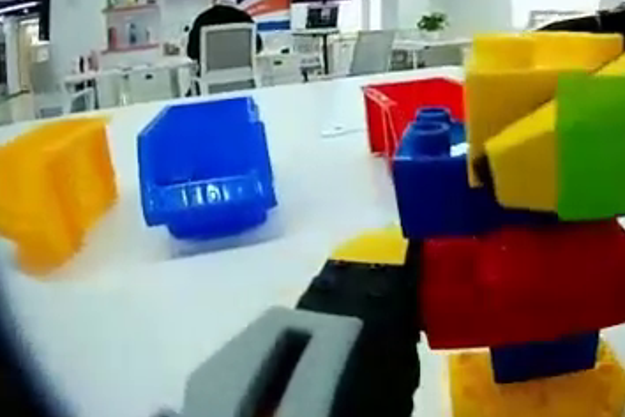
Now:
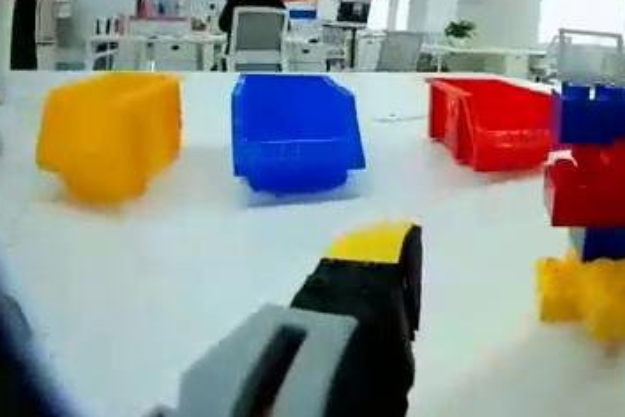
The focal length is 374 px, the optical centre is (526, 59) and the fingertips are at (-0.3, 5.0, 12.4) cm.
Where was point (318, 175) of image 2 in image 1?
[233, 218]
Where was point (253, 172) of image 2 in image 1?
[168, 220]
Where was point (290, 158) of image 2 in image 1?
[201, 201]
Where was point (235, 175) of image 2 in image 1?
[149, 225]
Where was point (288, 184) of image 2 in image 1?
[206, 230]
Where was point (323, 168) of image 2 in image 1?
[237, 210]
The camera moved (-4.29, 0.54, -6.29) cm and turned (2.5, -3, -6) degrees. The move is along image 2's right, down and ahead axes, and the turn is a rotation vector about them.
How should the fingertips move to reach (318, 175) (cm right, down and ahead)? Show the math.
Same point in image 1: (233, 218)
Lens distortion: too large to triangulate
Depth by eye ≈ 26.2 cm
Right of the camera ≈ -17.1 cm
Down from the camera ≈ 9.5 cm
Offset = (right, down, depth) − fingertips = (-17.1, 9.5, 26.2) − (-0.3, 5.0, 12.4) = (-16.8, 4.5, 13.8) cm
Would the fingertips close on that exact spot? no
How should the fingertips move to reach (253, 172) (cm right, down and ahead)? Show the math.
Same point in image 1: (168, 220)
Lens distortion: too large to triangulate
Depth by eye ≈ 21.8 cm
Right of the camera ≈ -20.8 cm
Down from the camera ≈ 8.5 cm
Offset = (right, down, depth) − fingertips = (-20.8, 8.5, 21.8) − (-0.3, 5.0, 12.4) = (-20.5, 3.5, 9.4) cm
Would the fingertips close on that exact spot? no
